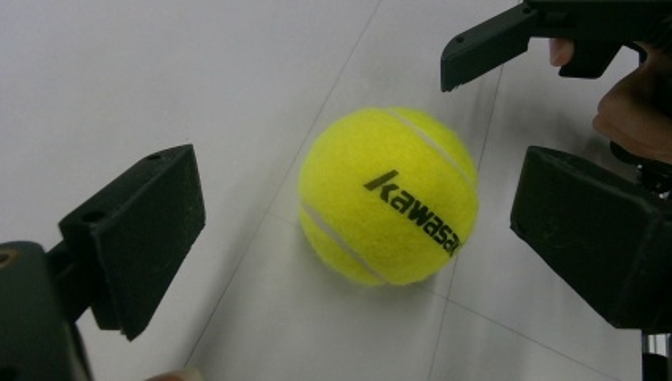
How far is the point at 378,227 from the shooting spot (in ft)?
0.341

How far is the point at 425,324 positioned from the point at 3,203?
6.87 inches

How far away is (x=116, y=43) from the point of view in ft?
0.544

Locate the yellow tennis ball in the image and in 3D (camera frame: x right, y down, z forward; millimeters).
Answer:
[389,208], at (16, 5, 102)

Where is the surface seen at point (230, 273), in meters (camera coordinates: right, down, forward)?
(-0.043, 0.034, 0.140)

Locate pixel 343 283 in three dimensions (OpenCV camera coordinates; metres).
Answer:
(0.003, 0.040, 0.150)

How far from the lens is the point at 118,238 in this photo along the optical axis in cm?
6.2

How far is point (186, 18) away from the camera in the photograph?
7.20 inches

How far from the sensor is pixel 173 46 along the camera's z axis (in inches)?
6.84

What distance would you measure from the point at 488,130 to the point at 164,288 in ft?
0.640

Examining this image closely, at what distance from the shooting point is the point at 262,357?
13.1 centimetres

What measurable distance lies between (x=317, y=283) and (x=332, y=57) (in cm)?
12.7

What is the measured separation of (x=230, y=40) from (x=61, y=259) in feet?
0.512

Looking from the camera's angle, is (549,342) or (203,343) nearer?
(203,343)

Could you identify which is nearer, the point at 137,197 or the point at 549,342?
the point at 137,197

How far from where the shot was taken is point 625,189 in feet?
0.204

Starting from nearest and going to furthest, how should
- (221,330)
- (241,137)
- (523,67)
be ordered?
(221,330) → (241,137) → (523,67)

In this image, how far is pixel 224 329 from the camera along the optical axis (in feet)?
0.431
